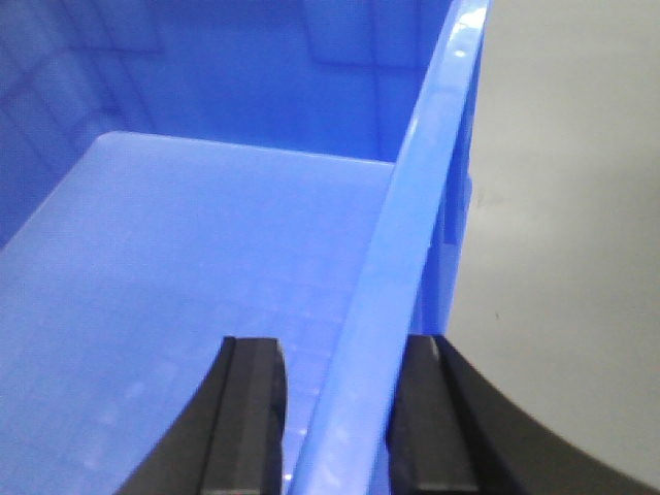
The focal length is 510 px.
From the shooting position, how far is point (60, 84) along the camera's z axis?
0.395 meters

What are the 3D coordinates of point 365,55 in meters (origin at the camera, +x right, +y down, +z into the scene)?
(0.022, -0.105, 0.309)

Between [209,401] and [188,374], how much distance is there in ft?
0.725

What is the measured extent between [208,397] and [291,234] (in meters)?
0.238

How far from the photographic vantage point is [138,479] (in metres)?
0.073

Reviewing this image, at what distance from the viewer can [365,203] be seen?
0.358m

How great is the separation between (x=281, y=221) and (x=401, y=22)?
0.143 metres

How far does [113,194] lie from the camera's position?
39.4cm

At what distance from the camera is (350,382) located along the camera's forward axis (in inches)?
4.42

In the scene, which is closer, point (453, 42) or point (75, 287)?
point (453, 42)

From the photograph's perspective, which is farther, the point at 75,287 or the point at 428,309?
the point at 75,287

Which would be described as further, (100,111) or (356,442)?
(100,111)

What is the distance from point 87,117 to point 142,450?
0.265 metres

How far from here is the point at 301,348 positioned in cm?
34.6

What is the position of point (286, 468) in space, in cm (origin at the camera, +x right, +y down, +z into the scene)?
(-2.6, 14.1, 30.2)

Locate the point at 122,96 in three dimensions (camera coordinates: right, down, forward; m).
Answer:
(-0.165, -0.106, 0.408)

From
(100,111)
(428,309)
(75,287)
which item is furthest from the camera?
(100,111)

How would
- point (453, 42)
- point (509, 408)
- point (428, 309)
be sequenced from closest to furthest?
point (509, 408) → point (453, 42) → point (428, 309)

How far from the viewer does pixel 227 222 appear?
1.143ft

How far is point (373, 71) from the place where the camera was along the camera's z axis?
12.29 inches

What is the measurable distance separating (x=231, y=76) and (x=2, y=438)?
273 mm

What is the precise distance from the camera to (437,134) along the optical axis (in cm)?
13.8

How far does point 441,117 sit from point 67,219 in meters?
0.330
